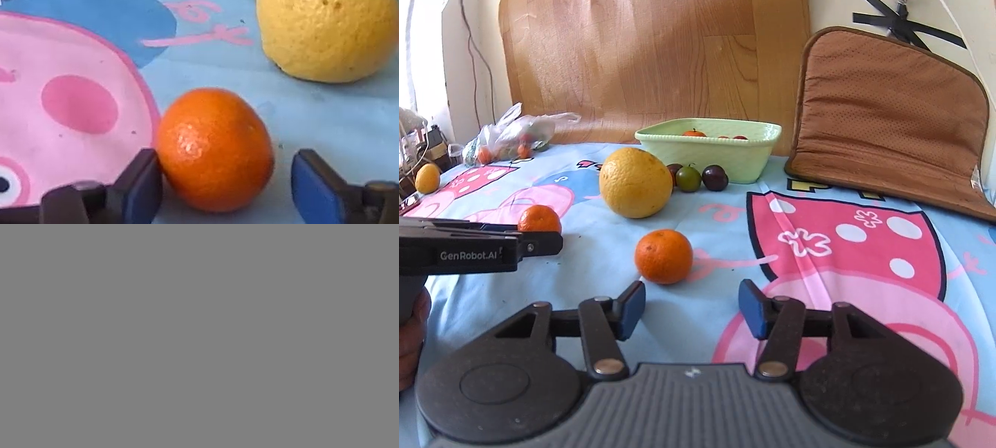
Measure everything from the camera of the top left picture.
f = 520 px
the tangerine at (213, 150) width, estimated: 3.1 cm
